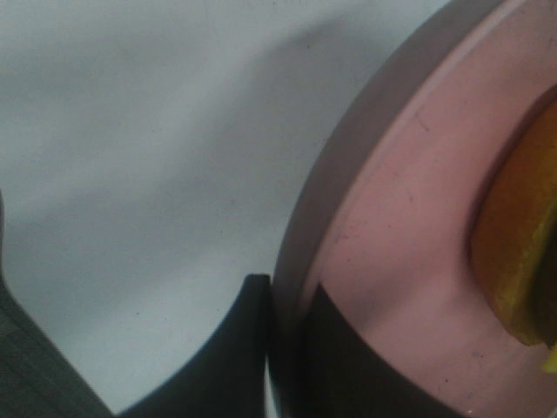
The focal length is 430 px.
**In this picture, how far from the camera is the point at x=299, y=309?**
Around 9.4 centimeters.

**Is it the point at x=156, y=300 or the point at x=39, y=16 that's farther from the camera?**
The point at x=156, y=300.

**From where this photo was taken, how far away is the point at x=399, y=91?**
Around 8.3 centimeters.

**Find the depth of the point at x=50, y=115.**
Around 18.8 centimeters.

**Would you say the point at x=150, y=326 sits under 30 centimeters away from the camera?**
Yes.

